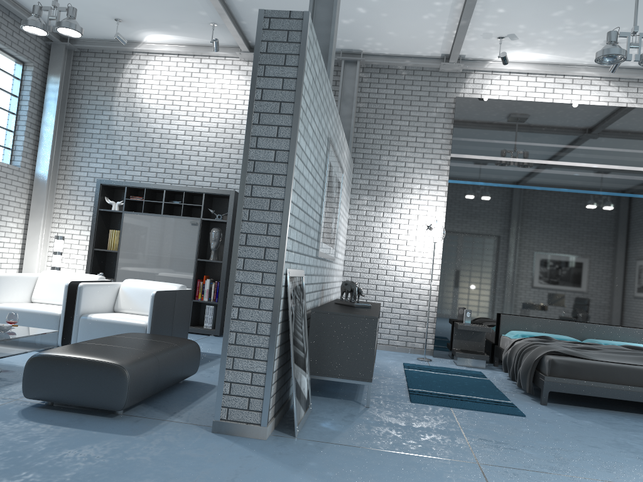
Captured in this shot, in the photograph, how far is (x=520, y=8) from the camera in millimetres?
5982

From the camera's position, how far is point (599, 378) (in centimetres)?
488

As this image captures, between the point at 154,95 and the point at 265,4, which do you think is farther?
the point at 154,95

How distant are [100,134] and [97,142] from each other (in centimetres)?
13

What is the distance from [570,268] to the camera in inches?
283

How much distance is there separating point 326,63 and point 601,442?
142 inches

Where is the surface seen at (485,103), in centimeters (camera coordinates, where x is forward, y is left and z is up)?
(745, -219, 184)

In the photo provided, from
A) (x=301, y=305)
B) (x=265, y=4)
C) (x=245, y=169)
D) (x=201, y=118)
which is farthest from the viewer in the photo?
(x=201, y=118)

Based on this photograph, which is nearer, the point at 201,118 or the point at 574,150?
the point at 574,150

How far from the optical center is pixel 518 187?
24.0 ft

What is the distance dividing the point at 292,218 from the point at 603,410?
351cm

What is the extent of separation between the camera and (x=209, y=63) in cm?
809

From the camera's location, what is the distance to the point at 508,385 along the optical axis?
5.78 m

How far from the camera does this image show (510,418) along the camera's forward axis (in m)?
4.27

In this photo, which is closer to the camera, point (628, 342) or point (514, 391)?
point (514, 391)

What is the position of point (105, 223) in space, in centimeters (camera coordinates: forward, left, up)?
(773, 300, 24)

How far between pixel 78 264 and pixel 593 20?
735 cm

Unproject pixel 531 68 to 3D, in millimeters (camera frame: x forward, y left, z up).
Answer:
(7309, -2757, 2262)

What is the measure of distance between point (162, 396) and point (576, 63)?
6506 mm

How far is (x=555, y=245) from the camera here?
284 inches

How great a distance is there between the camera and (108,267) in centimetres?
784

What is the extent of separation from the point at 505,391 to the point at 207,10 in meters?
5.50

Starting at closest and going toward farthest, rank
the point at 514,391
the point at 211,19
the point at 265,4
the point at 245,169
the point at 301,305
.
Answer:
the point at 245,169 < the point at 301,305 < the point at 514,391 < the point at 265,4 < the point at 211,19
